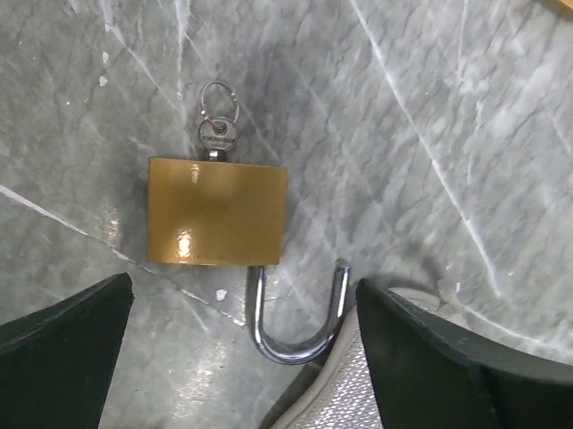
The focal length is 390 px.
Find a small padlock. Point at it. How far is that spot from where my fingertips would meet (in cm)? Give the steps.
Where the fingertips would meet: pixel (243, 287), depth ≈ 14.9 cm
Small padlock: pixel (216, 212), depth ≈ 18.9 cm
Ahead = object depth - fingertip depth = 18.9 - 14.9 = 4.0 cm
Right of the fingertips ≈ -1.4 cm
Down from the fingertips ≈ -3.1 cm
Distance = √(ahead² + right² + down²) = √(4.0² + (-1.4)² + (-3.1)²) = 5.3 cm
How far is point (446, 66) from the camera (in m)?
0.209
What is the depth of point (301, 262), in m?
0.218
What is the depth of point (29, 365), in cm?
8.5
